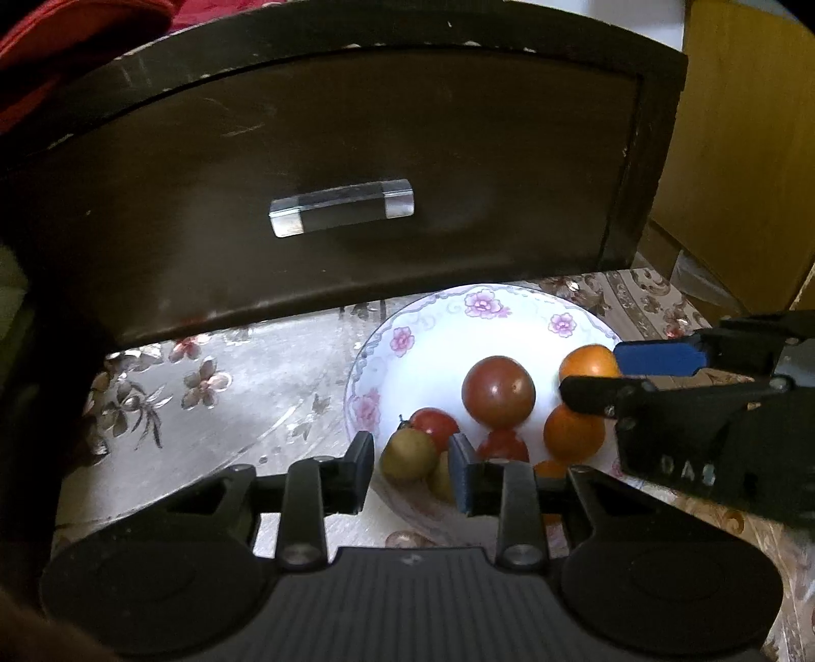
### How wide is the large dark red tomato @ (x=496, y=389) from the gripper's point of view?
4.1cm wide.

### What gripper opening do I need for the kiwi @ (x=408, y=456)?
Close to 2.6cm.

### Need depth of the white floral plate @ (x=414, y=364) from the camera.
It's roughly 24.9cm from the lens.

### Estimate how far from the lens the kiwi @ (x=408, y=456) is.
I'd estimate 17.5cm.

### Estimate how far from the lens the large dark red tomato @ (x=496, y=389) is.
The depth is 19.7cm.

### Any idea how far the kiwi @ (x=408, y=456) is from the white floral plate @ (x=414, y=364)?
roughly 8.4cm

